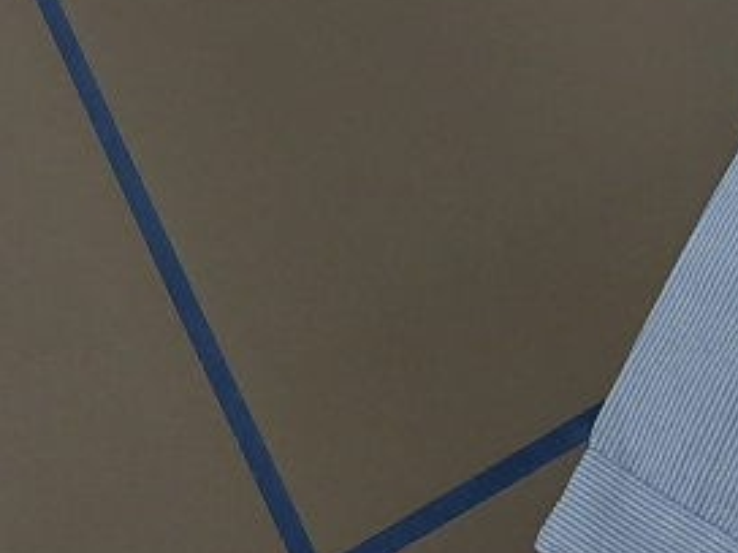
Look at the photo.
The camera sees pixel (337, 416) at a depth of 52.9 cm.
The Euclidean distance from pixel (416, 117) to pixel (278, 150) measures 6.4 cm.
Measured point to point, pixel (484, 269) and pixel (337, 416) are 8.5 cm apart.
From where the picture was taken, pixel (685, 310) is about 50.3 cm away.
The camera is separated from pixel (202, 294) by 55.7 cm.
